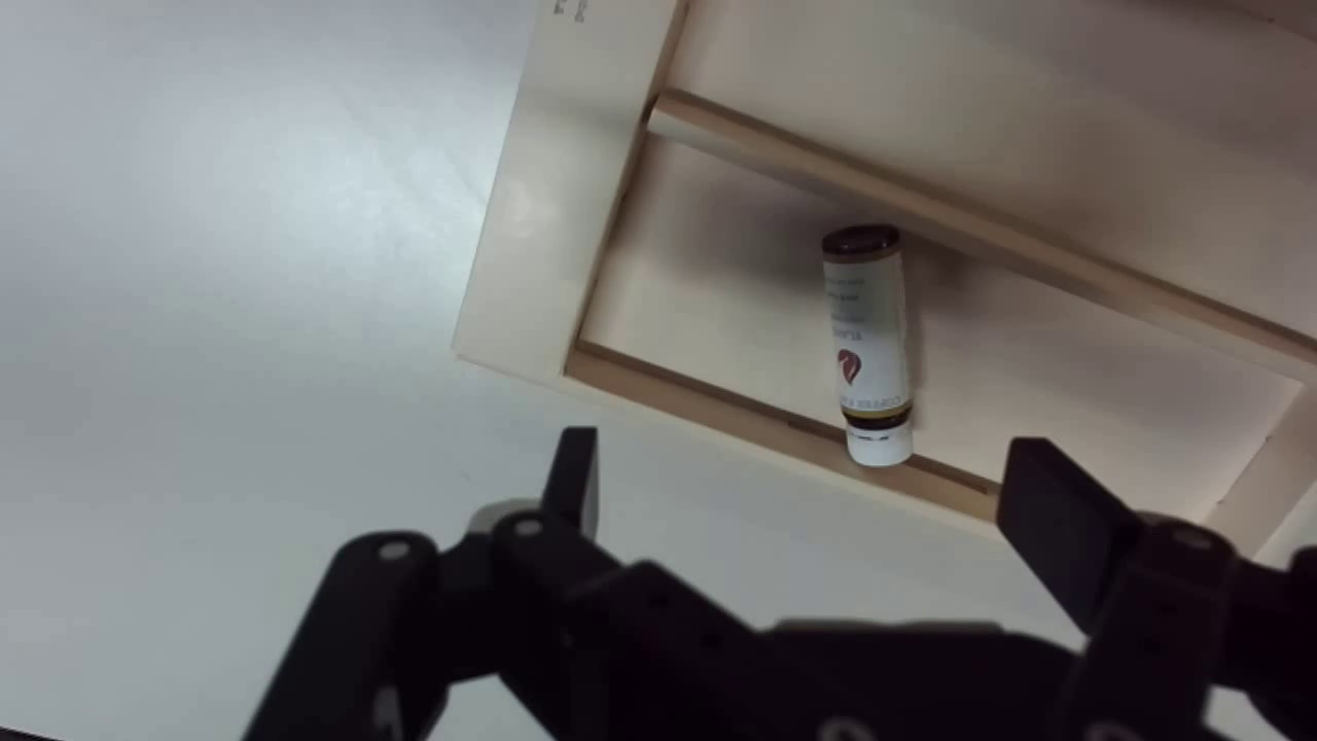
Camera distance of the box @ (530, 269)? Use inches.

The depth is 9.3 inches.

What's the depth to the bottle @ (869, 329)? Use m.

Maybe 0.240 metres.

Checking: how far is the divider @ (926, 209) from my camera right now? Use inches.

The depth is 9.1 inches.

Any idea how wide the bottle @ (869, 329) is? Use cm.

Approximately 2.3 centimetres.

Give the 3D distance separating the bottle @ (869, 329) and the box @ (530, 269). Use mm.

It comes to 109 millimetres.

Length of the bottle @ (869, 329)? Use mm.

Probably 82 millimetres.

